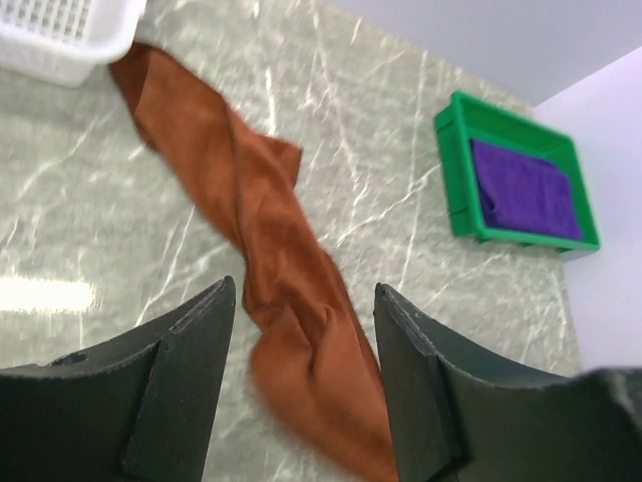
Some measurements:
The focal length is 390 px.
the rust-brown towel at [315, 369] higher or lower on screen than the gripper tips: lower
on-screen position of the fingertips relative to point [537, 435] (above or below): above
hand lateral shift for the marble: left 20 cm
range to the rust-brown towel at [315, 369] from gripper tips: 28 cm
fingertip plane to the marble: 15 cm
